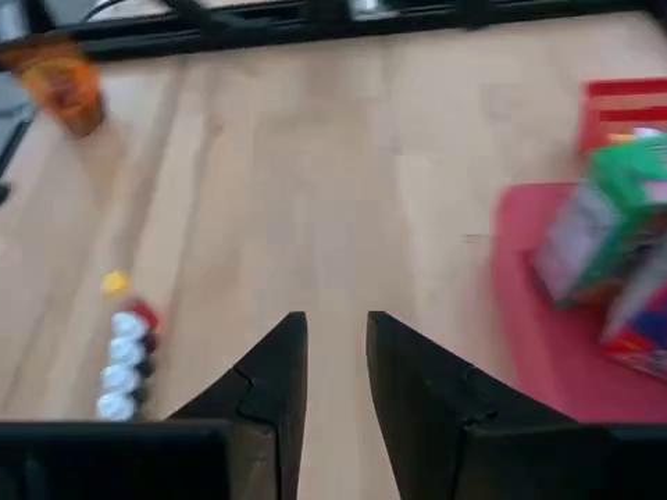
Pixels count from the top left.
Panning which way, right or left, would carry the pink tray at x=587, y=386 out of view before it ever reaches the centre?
Left
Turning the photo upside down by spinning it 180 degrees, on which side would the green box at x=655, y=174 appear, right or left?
Left
